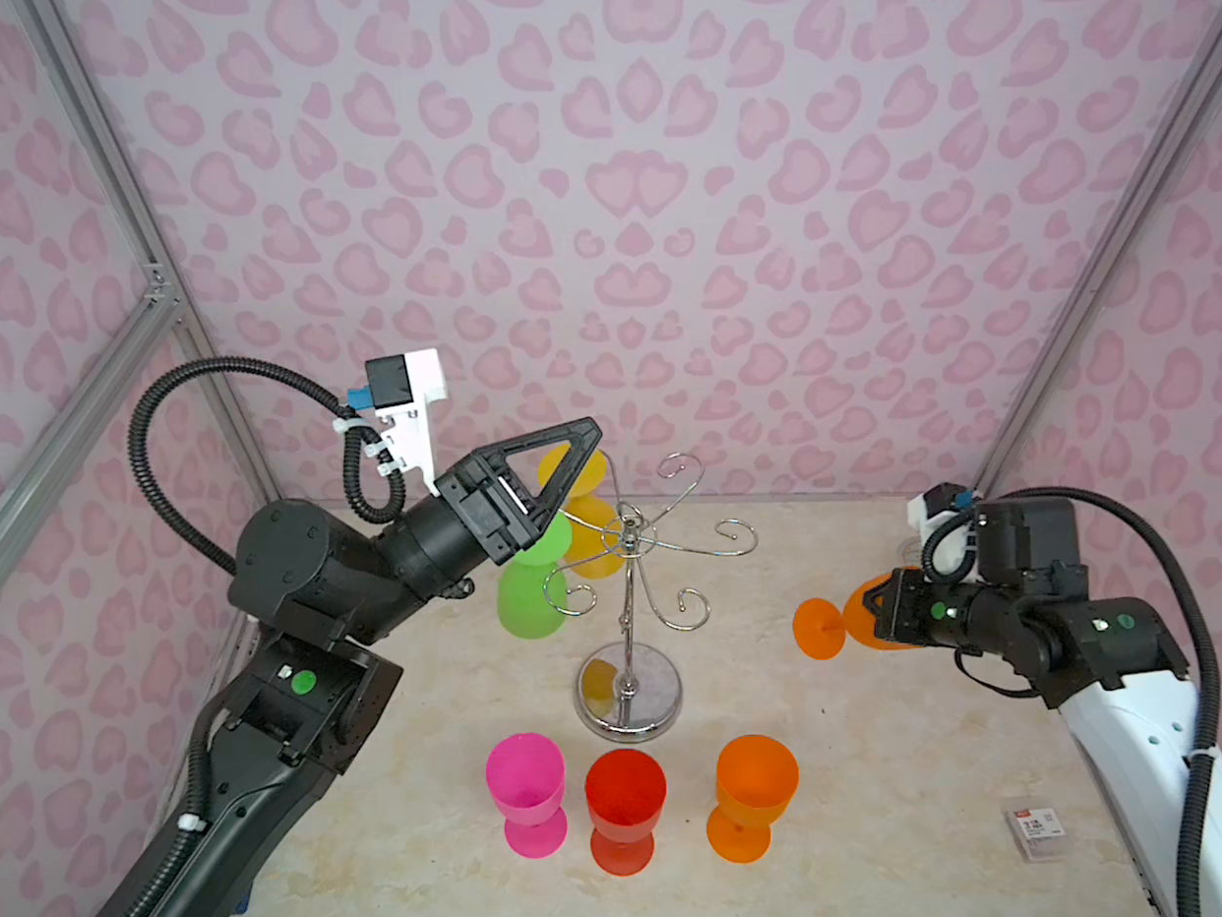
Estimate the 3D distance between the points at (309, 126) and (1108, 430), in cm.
106.4
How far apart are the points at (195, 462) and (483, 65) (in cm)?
64.6
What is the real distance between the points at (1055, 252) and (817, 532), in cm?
48.5
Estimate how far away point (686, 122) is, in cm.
83.4
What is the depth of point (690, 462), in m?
1.203
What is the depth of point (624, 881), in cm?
85.2
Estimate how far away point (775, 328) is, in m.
1.035
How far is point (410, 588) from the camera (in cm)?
47.2
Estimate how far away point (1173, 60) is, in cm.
78.4
